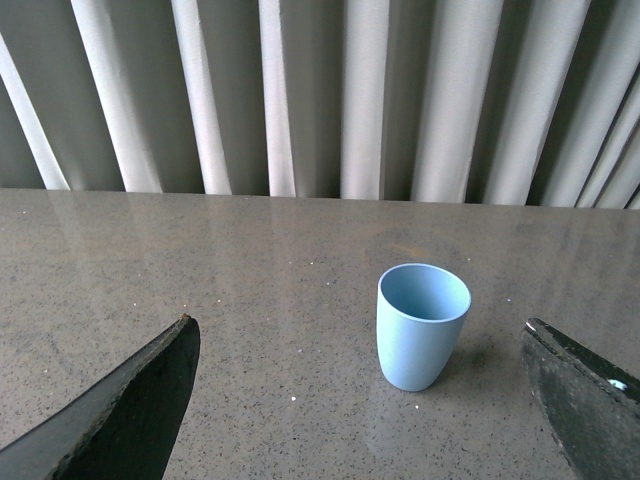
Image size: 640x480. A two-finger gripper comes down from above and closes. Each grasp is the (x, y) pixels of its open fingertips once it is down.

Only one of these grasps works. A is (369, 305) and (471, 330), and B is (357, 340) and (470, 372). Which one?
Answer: A

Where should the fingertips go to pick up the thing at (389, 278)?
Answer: [[369, 305], [472, 326]]

